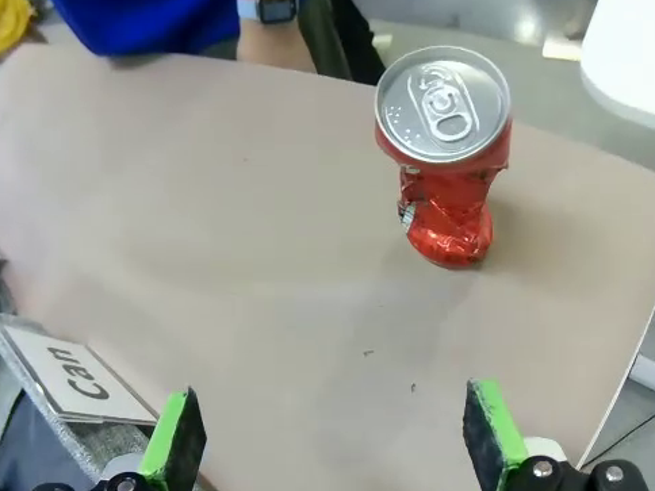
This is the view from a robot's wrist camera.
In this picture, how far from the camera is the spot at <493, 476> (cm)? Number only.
10.4
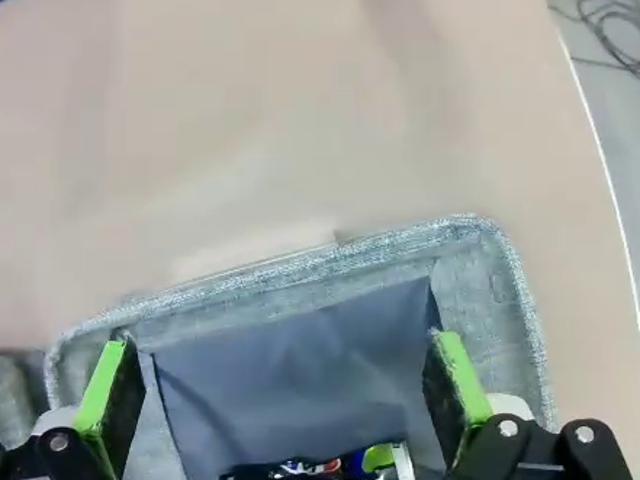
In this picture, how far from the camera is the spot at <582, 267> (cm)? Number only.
35.3
